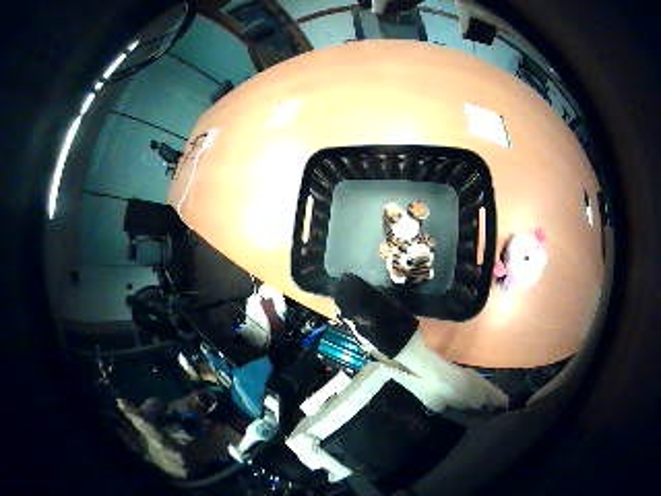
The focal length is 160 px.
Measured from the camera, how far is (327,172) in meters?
0.367

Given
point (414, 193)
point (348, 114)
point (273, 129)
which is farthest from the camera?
point (273, 129)

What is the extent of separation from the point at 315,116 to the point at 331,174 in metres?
0.318

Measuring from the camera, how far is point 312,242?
36.6cm

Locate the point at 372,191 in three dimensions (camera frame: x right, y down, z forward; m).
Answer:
(0.116, -0.135, 0.381)

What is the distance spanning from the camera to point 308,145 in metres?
0.476

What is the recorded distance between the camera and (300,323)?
973 mm

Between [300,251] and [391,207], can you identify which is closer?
[391,207]

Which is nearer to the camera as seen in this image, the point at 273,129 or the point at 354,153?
the point at 354,153

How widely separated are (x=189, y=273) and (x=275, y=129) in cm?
342.7

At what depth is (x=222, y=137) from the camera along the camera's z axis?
2.526ft

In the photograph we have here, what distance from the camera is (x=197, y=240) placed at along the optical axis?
2334 millimetres

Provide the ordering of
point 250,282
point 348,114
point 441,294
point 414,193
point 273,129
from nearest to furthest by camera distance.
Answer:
1. point 441,294
2. point 414,193
3. point 348,114
4. point 273,129
5. point 250,282

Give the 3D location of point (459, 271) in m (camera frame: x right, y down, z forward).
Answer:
(0.287, 0.062, 0.271)

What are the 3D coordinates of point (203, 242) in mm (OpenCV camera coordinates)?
(-2123, -10, 2213)

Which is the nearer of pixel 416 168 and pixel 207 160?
pixel 416 168

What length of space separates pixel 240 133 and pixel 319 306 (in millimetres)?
946

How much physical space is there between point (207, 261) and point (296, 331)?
6.878 ft

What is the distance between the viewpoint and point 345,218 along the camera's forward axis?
15.95 inches

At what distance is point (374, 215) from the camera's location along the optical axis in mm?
376

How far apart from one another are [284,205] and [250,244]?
0.201 metres

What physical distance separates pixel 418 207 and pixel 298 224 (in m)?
0.239

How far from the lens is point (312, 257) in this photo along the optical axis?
0.374m
